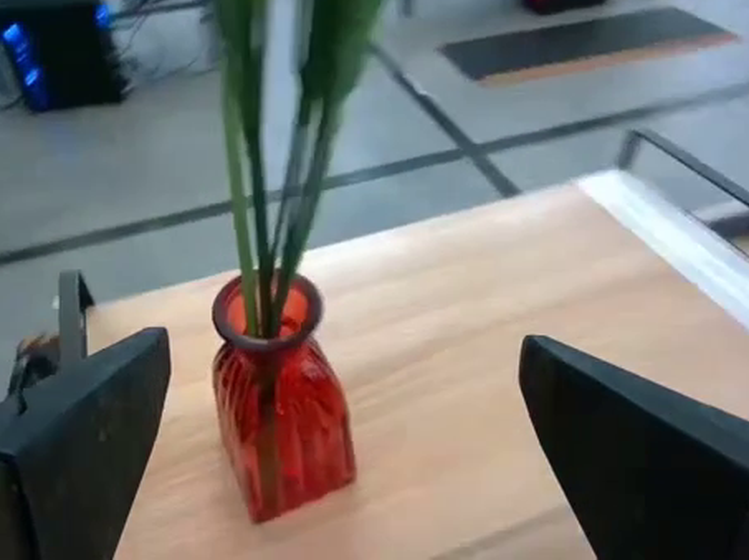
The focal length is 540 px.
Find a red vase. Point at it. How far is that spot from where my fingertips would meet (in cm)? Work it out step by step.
Where the fingertips would meet: pixel (354, 360), depth: about 11.0 cm
Red vase: pixel (280, 397), depth: about 19.7 cm
Ahead = object depth - fingertip depth = 19.7 - 11.0 = 8.7 cm
Right of the fingertips: about -1.9 cm
Down from the fingertips: about 2.9 cm
Total distance = sqrt(ahead^2 + right^2 + down^2) = sqrt(8.7^2 + (-1.9)^2 + 2.9^2) = 9.4 cm
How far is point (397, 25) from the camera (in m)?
3.11
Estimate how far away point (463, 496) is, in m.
0.24
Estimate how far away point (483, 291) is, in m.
0.32
